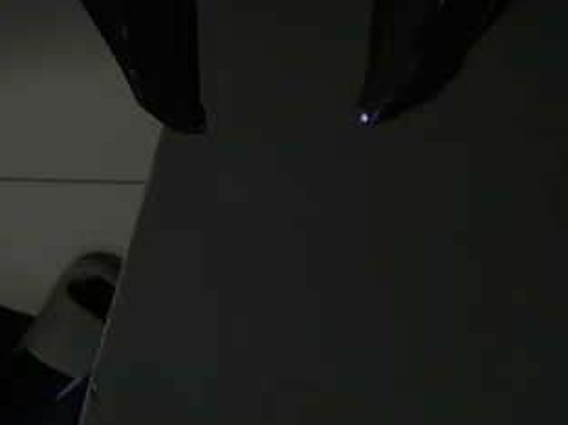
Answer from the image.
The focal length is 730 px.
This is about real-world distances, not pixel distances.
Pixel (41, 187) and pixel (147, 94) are 736 millimeters apart.
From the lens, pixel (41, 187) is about 788 millimeters away.
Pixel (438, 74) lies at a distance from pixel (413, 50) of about 7 millimeters.
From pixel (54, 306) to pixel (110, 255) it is 89 millimeters.
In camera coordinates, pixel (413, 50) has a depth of 87 millimeters.
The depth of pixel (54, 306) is 823 millimeters.
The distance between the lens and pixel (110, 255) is 837 millimeters.
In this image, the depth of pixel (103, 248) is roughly 828 millimeters.
